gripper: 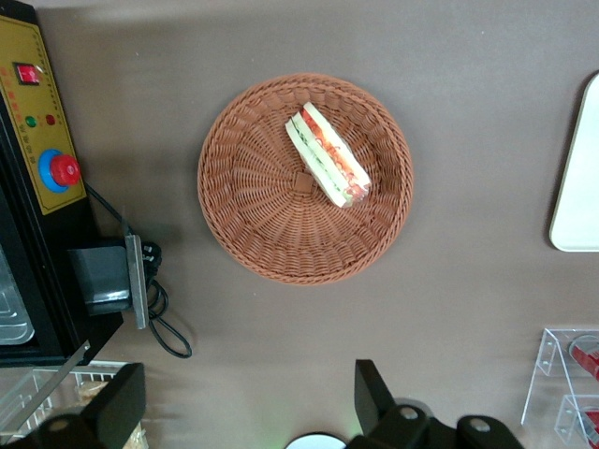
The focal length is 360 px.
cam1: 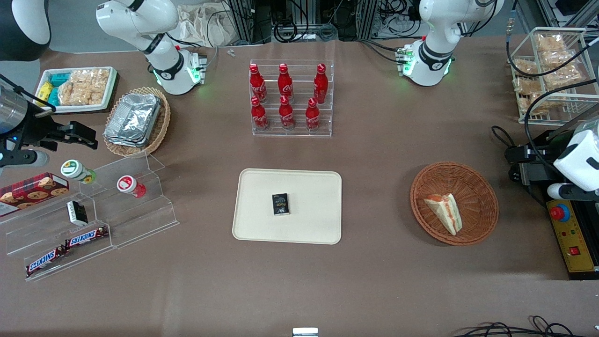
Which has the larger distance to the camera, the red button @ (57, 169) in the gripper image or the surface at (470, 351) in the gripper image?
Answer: The surface at (470, 351) in the gripper image is farther.
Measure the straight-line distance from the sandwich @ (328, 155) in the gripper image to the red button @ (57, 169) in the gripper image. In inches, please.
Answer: I get 14.1 inches.
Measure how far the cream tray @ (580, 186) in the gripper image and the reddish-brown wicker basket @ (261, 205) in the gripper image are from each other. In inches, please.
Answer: Roughly 18.7 inches in a straight line.
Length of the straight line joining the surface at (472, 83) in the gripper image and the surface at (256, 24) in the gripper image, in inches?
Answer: About 12.0 inches.
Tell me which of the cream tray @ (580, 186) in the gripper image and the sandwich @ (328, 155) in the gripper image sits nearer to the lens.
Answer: The sandwich is closer.
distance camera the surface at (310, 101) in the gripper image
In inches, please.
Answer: The depth is 19.3 inches.
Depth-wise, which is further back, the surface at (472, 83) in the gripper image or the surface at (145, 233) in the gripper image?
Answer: The surface at (145, 233) in the gripper image is more distant.
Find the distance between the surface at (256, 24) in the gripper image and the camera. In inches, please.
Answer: About 18.9 inches from the camera.
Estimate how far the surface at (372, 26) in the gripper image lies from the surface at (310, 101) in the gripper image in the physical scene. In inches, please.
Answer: I get 5.0 inches.
